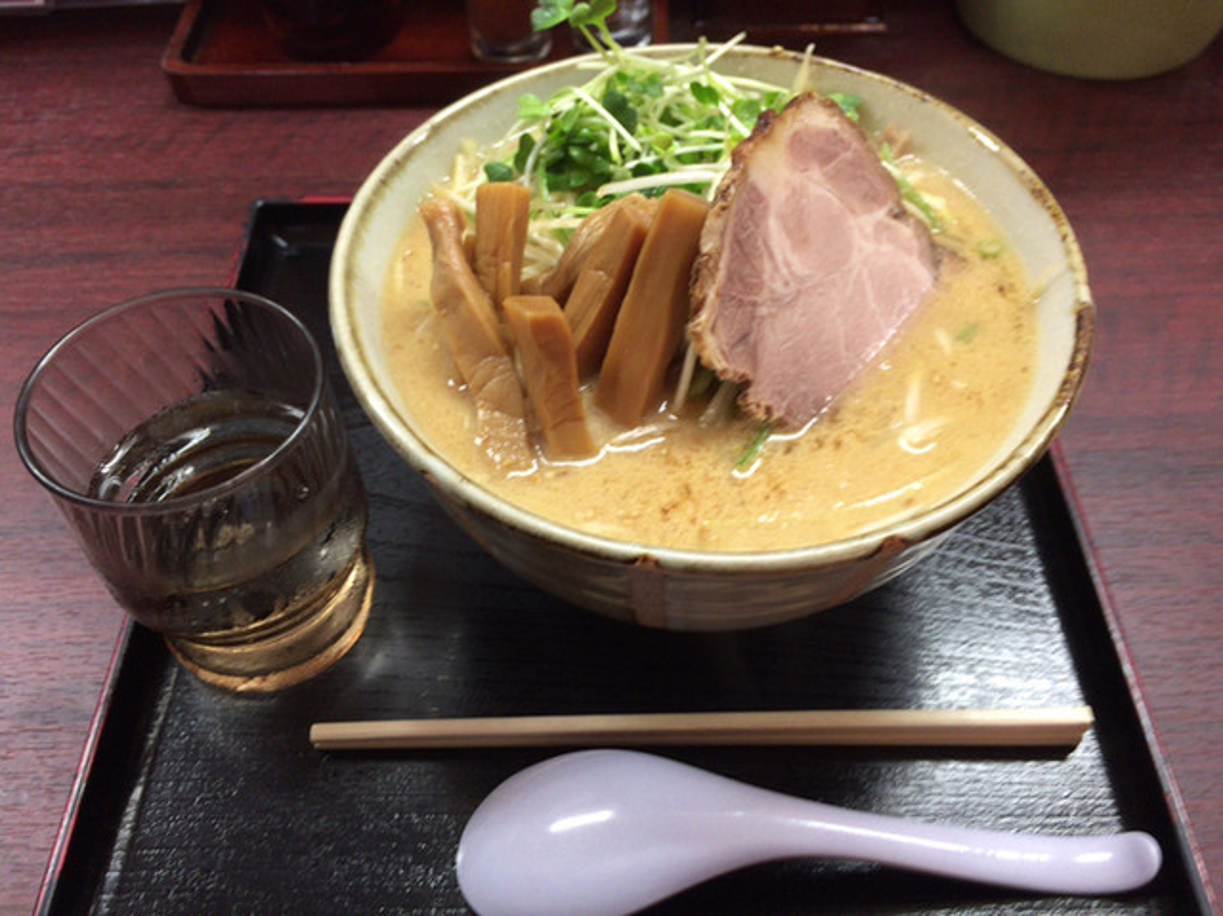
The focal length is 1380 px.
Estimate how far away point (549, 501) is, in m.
0.37
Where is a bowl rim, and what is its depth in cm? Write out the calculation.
Pixel: (673, 555)
Edge pixels: (335, 337), (1080, 389)
Size in pixels = sqrt((1080 - 335)**2 + (389 - 337)**2) = 747 px
Actual size ~ 18.6 cm
Distance from the camera = focal length * actual size / size in pixels = 1380 * 18.6 / 747 = 34.4 cm
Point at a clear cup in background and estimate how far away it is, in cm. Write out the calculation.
Pixel: (209, 480)
Edge pixels: (109, 312), (316, 672)
Size in pixels = sqrt((316 - 109)**2 + (672 - 312)**2) = 415 px
Actual size ~ 11.8 cm
Distance from the camera = focal length * actual size / size in pixels = 1380 * 11.8 / 415 = 39.2 cm
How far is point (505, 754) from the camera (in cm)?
37.7
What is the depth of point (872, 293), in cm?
40.0
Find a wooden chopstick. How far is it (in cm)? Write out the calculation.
Pixel: (723, 729)
Edge pixels: (310, 735), (1090, 723)
Size in pixels = sqrt((1090 - 310)**2 + (735 - 723)**2) = 780 px
Actual size ~ 20.9 cm
Distance from the camera = focal length * actual size / size in pixels = 1380 * 20.9 / 780 = 37.0 cm
